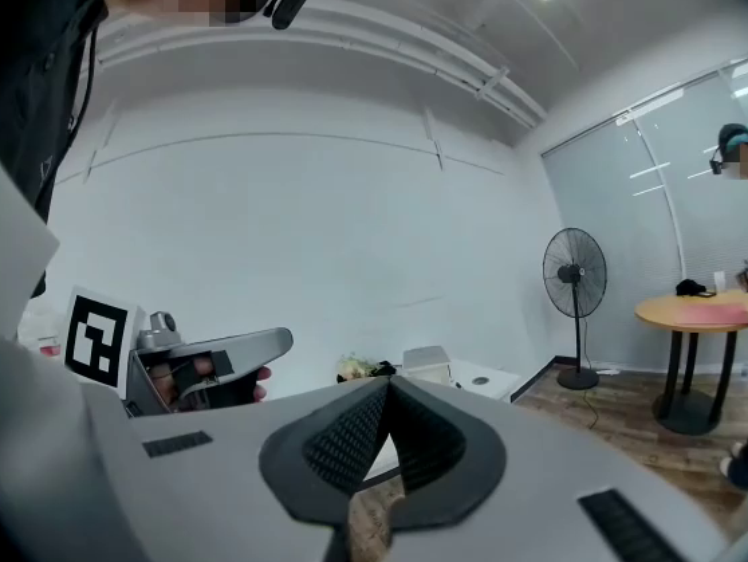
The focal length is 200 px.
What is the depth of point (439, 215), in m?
1.365
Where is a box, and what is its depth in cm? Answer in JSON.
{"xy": [428, 362], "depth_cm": 81.6}
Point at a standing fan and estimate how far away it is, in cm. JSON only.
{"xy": [574, 271], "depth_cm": 142.8}
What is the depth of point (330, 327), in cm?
97.0
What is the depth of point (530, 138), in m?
1.822
